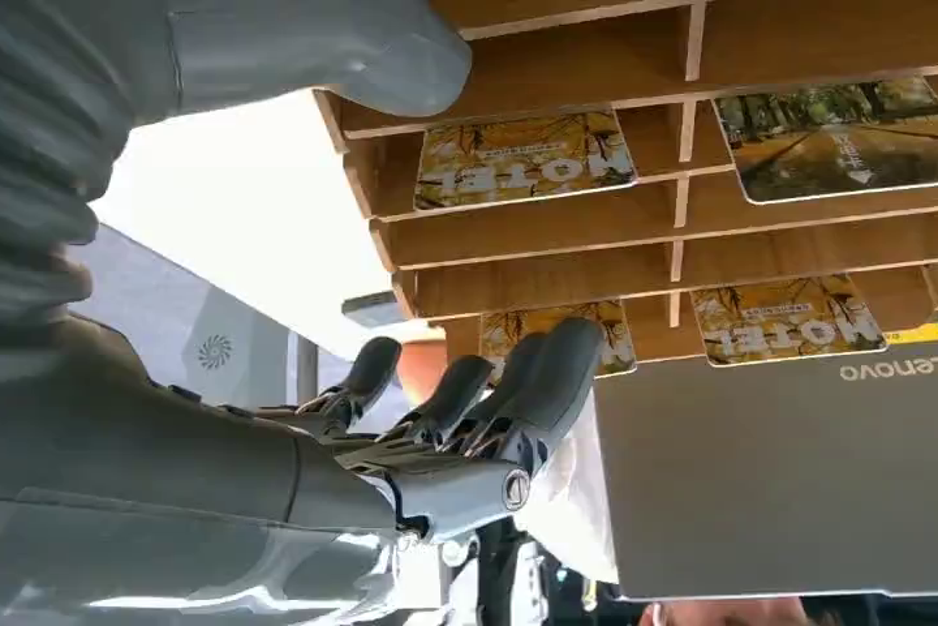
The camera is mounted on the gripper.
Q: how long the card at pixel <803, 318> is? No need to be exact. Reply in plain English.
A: The estimate for the length of the card at pixel <803, 318> is 5 centimeters.
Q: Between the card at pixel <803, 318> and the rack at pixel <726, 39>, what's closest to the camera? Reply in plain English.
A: Checking the card at pixel <803, 318> against the rack at pixel <726, 39>, the one with less depth is the rack.
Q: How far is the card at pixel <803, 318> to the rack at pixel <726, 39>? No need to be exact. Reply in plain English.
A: The card at pixel <803, 318> and the rack at pixel <726, 39> are 9 centimeters apart.
